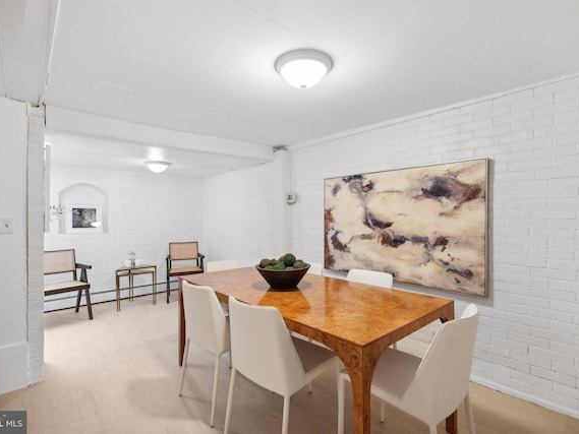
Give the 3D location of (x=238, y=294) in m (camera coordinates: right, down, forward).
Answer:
(-0.35, 0.54, 2.11)

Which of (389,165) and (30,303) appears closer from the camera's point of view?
(30,303)

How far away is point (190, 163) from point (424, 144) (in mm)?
3172

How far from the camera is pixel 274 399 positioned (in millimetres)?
2224

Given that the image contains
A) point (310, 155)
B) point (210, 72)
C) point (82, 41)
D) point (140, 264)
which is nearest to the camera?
point (82, 41)

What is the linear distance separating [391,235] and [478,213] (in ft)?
2.55

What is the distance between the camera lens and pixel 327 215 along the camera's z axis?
3.64 metres

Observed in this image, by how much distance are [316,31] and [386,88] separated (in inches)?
36.9

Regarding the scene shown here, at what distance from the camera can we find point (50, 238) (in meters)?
4.38

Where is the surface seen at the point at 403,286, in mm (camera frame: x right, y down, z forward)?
(1091, 664, 2968)

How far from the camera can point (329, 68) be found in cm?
196

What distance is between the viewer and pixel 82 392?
2.27m

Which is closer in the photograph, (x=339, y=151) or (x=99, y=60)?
(x=99, y=60)

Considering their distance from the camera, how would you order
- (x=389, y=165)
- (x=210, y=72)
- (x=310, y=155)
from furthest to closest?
(x=310, y=155), (x=389, y=165), (x=210, y=72)

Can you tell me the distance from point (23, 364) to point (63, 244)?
2.63m

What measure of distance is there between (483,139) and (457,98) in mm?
397

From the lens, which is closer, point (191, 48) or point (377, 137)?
point (191, 48)

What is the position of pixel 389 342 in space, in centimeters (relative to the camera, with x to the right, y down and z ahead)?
(46, 58, 143)

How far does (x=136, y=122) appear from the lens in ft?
9.88

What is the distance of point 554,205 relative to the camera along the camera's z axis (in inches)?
85.7

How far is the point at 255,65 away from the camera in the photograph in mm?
1945

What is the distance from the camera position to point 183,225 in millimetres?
5782

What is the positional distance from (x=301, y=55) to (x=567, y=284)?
91.1 inches
